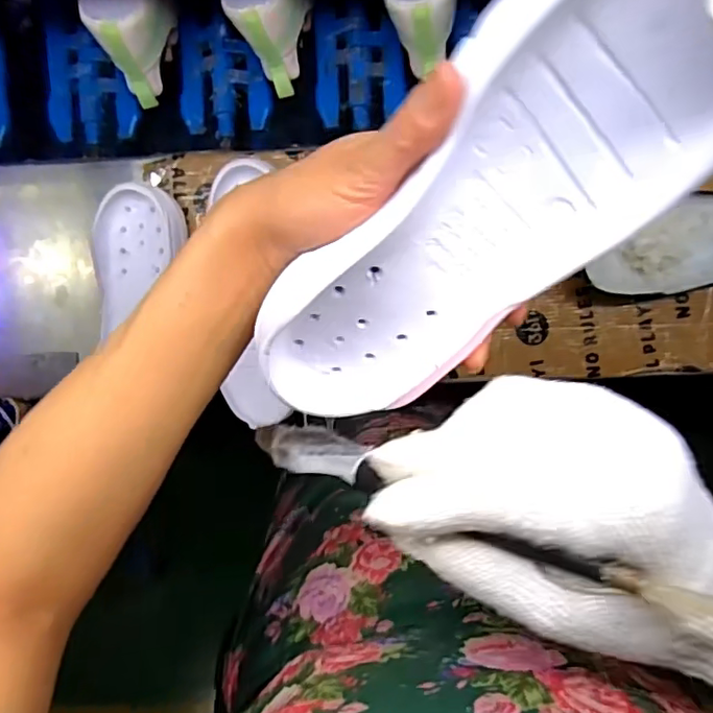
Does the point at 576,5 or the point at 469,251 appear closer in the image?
the point at 576,5

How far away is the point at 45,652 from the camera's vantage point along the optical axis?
265 millimetres

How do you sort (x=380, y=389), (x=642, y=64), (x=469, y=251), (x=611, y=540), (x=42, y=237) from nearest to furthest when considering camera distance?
(x=611, y=540), (x=642, y=64), (x=469, y=251), (x=380, y=389), (x=42, y=237)

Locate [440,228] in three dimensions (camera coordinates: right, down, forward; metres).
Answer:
(0.034, -0.052, 0.239)

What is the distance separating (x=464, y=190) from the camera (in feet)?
0.752

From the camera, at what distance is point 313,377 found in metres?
0.296

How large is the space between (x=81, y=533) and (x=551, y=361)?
1.463 feet

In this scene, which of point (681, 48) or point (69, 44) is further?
point (69, 44)

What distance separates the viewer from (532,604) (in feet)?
0.646

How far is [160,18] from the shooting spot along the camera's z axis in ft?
1.780

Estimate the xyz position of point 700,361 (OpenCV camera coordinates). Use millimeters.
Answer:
(338, 5, 562)

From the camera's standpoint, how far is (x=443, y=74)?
7.31 inches

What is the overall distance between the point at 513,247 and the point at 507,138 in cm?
4.6

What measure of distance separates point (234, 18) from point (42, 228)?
27.5 centimetres

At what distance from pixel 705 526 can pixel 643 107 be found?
145mm

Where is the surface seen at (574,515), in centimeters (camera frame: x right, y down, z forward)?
(6.7, 4.8, 17.6)

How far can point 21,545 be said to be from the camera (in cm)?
25.4

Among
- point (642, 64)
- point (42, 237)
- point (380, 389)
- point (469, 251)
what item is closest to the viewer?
point (642, 64)

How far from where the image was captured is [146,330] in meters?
0.264

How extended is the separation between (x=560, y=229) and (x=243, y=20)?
15.93 inches

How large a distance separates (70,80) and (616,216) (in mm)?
588

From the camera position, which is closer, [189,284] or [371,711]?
[371,711]

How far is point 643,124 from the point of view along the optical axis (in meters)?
0.207
